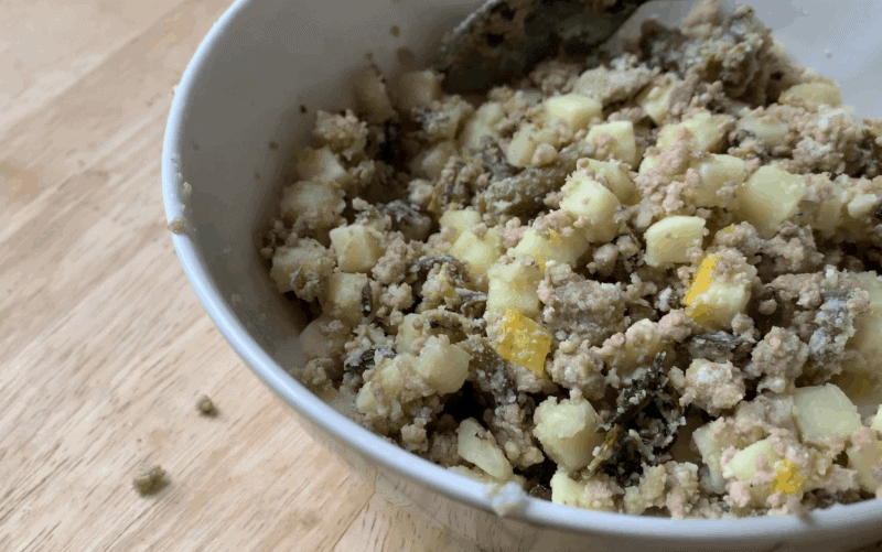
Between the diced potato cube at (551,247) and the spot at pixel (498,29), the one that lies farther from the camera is the spot at pixel (498,29).
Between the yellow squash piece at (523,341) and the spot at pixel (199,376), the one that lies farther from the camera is the spot at pixel (199,376).
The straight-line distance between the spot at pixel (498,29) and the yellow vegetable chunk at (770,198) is 4.1 inches.
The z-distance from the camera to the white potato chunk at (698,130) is 11.0 inches.
